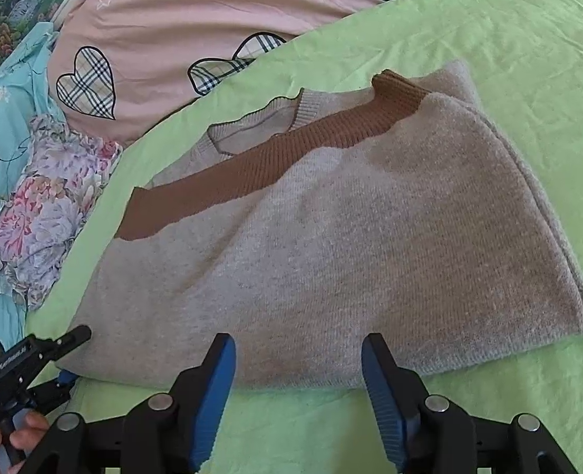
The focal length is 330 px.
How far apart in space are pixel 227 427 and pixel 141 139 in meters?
0.635

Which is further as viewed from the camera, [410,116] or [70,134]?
[70,134]

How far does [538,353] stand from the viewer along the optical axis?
0.331 ft

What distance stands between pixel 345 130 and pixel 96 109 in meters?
0.630

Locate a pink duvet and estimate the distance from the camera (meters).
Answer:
(222, 5), 0.437 meters

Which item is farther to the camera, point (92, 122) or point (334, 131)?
point (92, 122)

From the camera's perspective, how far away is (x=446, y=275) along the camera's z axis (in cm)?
13.9

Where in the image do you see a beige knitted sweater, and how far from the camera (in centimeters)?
[343, 247], 18.5 centimeters

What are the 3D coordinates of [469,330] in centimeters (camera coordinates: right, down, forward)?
(7.4, 3.8, 11.7)

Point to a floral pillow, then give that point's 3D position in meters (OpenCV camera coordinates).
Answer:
[47, 204], at (-0.532, -0.080, 0.566)

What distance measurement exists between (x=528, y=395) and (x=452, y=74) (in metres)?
0.254

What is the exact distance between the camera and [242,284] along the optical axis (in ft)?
0.681

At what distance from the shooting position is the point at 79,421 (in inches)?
2.40

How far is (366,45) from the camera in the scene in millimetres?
381

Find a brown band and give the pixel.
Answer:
(259, 163)

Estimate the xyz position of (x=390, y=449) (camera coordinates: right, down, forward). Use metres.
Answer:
(0.026, 0.054, 0.068)

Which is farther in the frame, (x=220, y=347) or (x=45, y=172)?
(x=45, y=172)

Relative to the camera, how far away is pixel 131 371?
0.725ft

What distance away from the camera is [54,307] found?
465 mm

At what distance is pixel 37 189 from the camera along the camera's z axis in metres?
0.558
